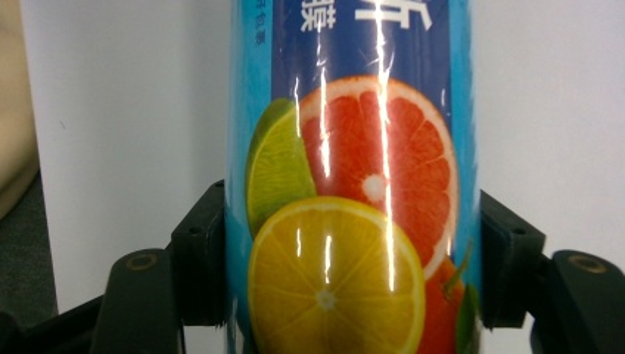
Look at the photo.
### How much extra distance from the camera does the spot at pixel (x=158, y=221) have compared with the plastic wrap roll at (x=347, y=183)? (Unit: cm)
roughly 12.6 cm

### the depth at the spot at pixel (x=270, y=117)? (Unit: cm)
roughly 6.4 cm

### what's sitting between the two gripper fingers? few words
a blue package with fruit pictures

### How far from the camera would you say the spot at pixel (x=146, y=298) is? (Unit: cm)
roughly 5.5 cm

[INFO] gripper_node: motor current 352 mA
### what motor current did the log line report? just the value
352 mA

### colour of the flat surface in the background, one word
White

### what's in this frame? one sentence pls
A black gripper holds a shiny blue cylindrical package printed with citrus slices over a white surface.

